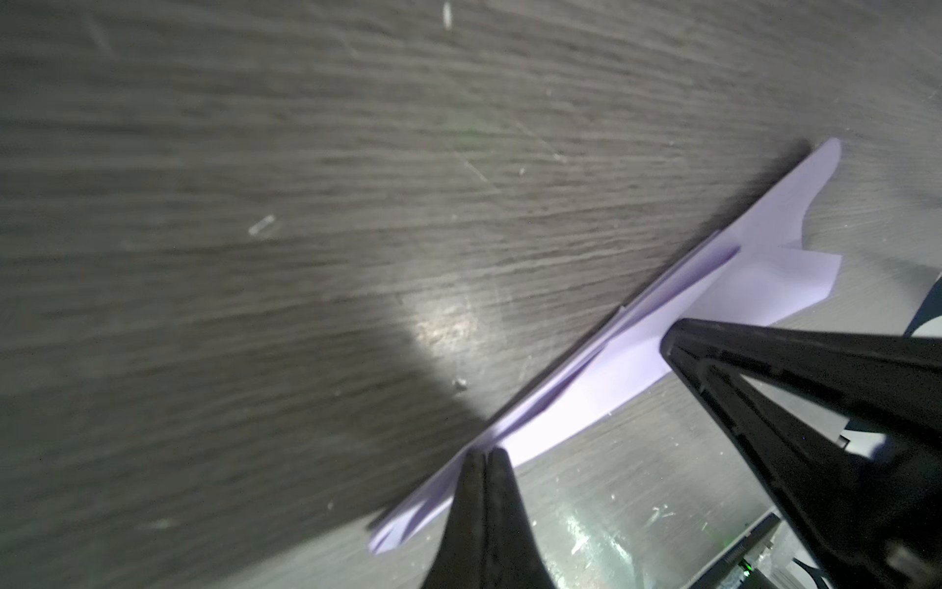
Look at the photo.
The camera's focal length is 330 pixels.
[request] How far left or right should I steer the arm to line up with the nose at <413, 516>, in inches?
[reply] Something like 0.7 inches to the left.
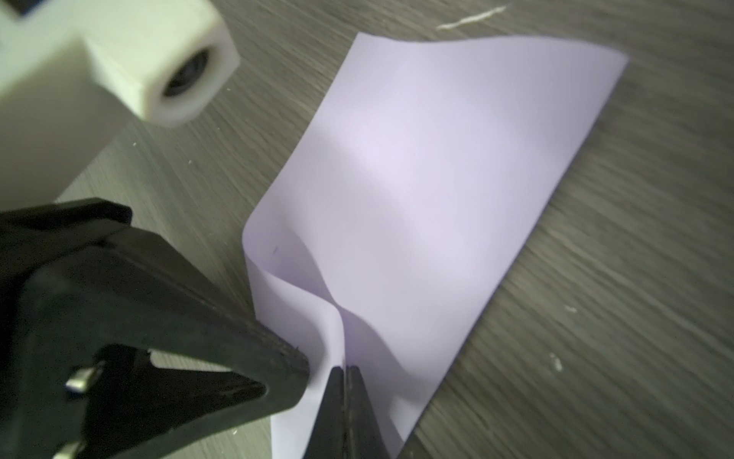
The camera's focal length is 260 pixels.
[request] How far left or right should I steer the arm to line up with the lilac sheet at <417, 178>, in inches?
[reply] Something like 1.0 inches to the right.
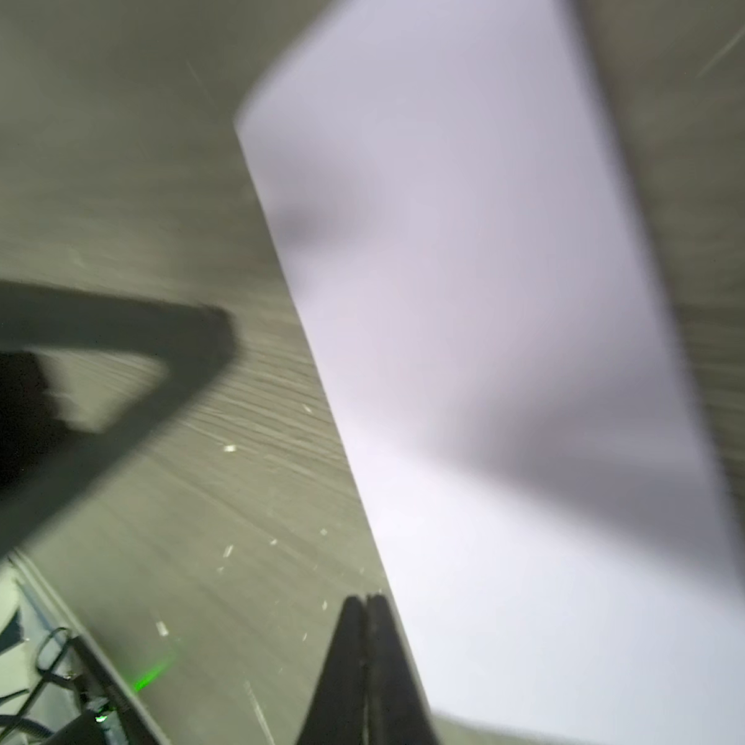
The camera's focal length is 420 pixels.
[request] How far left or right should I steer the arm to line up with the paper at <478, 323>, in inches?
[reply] Something like 1.3 inches to the right.
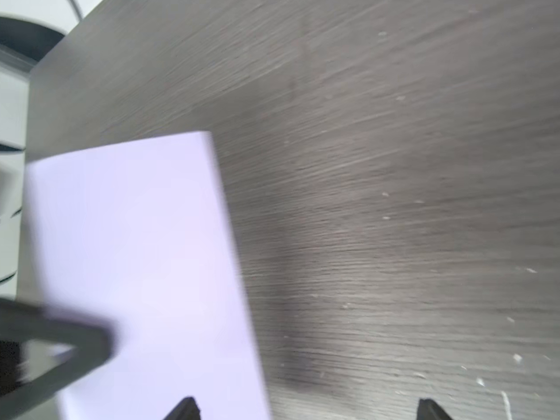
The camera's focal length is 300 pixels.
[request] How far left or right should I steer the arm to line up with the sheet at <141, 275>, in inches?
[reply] Something like 3.8 inches to the left.
